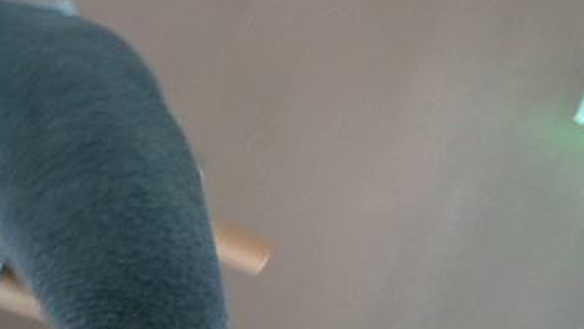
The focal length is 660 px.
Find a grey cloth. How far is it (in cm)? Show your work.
Pixel: (76, 159)
Edge pixels: (7, 254), (192, 155)
Apparent size = √((192 − 7)² + (254 − 155)²) = 210 px
True size ≈ 4.7 cm
Depth = focal length × true size / apparent size = 660 × 4.7 / 210 = 14.8 cm
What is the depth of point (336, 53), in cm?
42.6
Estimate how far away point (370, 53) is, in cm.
43.7
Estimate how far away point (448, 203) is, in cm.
48.2
